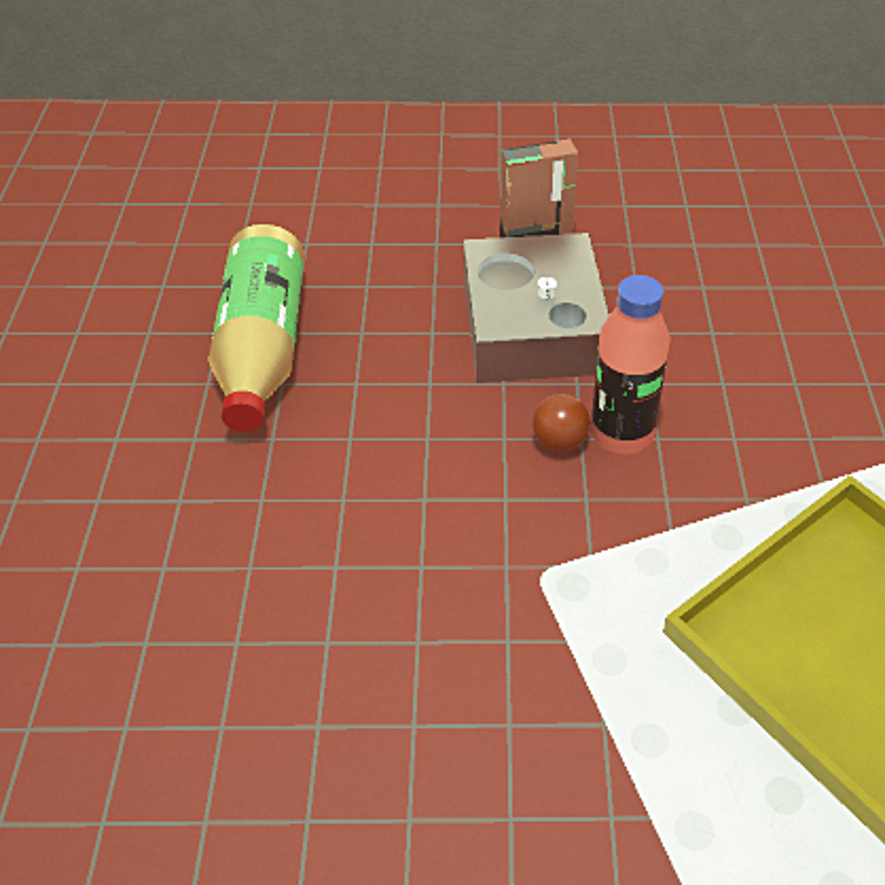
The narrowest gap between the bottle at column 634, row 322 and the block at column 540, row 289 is 3.4 cm.
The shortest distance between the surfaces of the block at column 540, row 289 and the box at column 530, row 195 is 2.5 cm.
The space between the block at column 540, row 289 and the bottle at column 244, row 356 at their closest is 13.4 cm.
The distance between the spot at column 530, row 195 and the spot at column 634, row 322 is 23.7 cm.
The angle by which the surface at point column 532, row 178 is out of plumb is 0 deg.
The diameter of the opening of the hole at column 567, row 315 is 2.9 cm.
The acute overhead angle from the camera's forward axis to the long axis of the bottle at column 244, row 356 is 1 deg.
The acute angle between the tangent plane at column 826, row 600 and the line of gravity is 90 deg.
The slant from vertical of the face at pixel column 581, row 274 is 90 deg.
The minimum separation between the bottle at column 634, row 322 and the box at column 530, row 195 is 19.3 cm.
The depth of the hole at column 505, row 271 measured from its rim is 0.8 cm.
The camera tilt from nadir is 41 deg.
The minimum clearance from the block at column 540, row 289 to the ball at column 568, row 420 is 4.6 cm.
